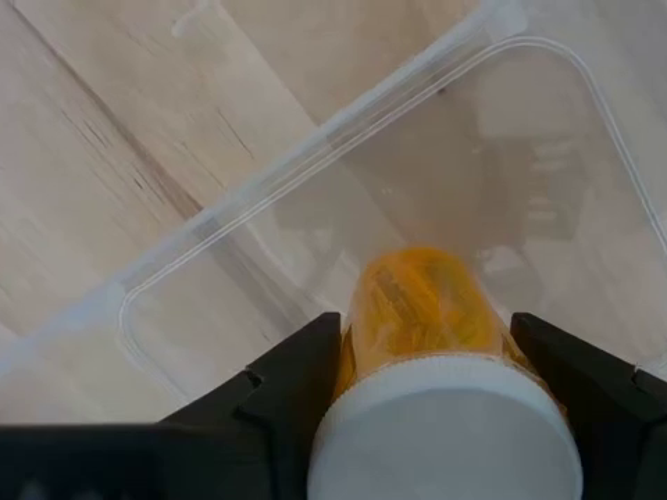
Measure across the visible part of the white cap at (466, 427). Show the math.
True size ≈ 3.9 cm
Edge pixels: (318, 427), (567, 427)
Size in the image = 567 − 318 = 249 px
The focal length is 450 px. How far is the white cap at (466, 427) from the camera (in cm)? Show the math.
Distance = focal length × true size ÷ size in the image = 450 × 3.9 ÷ 249 = 7.0 cm
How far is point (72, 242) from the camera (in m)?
0.148
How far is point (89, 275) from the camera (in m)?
0.153
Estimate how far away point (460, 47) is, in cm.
12.0
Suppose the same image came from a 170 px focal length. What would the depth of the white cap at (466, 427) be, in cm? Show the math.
Distance = focal length × true size ÷ size in the image = 170 × 3.9 ÷ 249 = 2.7 cm
